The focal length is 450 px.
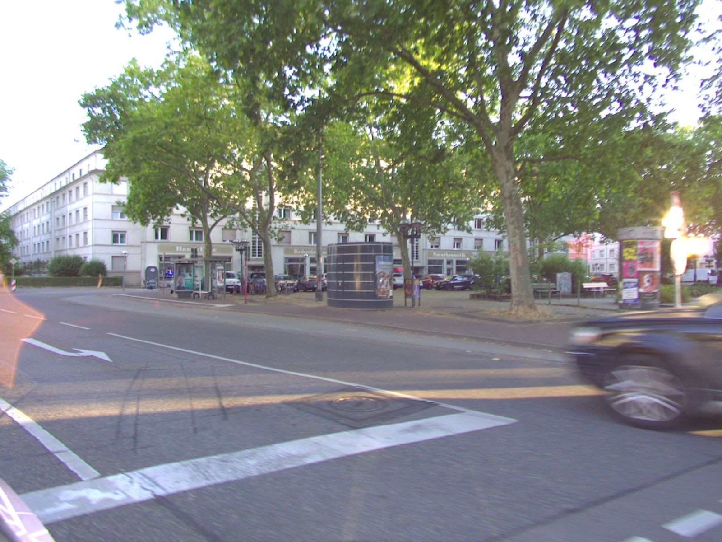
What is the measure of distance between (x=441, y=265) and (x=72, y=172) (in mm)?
52746

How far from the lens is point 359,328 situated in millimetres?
14766

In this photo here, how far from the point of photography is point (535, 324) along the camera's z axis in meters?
13.5

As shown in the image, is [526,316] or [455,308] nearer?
[526,316]

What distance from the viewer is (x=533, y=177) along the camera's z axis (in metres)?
21.3

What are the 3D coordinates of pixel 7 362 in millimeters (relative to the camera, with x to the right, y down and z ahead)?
(-6504, 1632, 8270)

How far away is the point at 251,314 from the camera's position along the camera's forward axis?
20.3 m

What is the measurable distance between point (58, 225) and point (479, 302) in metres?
68.6

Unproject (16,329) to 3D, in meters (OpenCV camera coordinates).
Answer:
(-10.42, 1.74, 13.60)

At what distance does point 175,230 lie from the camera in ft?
161

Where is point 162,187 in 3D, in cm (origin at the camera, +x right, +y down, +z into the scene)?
(-1427, -585, 3229)

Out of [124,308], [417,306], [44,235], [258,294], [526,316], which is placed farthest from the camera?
[44,235]

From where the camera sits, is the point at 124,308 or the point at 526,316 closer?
the point at 526,316

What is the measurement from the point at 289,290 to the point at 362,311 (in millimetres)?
17873

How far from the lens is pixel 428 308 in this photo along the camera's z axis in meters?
20.0

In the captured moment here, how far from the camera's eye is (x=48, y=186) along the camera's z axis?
7238 centimetres

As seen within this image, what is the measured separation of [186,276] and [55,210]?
51.9 metres

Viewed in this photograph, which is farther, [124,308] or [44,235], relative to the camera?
[44,235]

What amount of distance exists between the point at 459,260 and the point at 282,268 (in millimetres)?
26234

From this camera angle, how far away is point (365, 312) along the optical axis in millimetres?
18184

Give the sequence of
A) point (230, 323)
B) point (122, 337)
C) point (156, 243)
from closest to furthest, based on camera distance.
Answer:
point (122, 337) → point (230, 323) → point (156, 243)

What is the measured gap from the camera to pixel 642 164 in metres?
18.0

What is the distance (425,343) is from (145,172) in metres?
21.0
